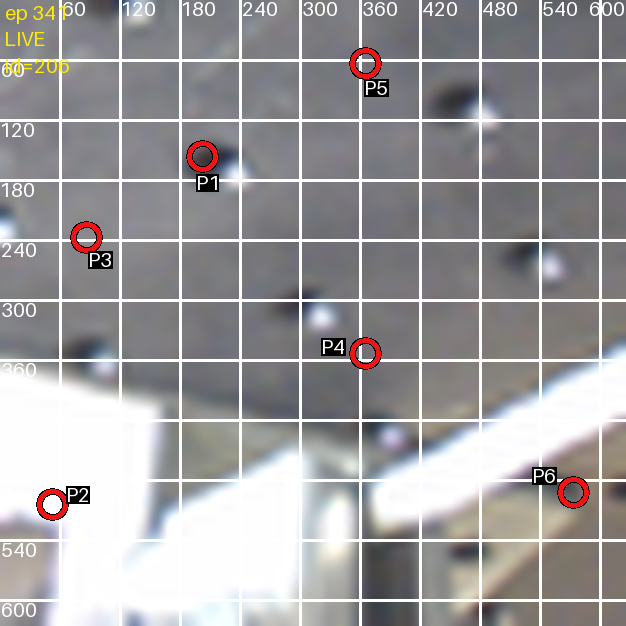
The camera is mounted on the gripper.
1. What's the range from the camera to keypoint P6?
I'd say 19.0 centimetres.
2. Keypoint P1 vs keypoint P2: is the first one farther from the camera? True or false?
False.
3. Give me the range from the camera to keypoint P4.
The depth is 17.2 centimetres.
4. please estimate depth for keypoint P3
Its depth is about 15.9 centimetres.
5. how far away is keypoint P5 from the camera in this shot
Somewhere near 14.4 centimetres.
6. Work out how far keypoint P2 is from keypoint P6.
Looks like 6.1 centimetres.
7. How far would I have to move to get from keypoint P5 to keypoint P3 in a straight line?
Just about 3.7 centimetres.
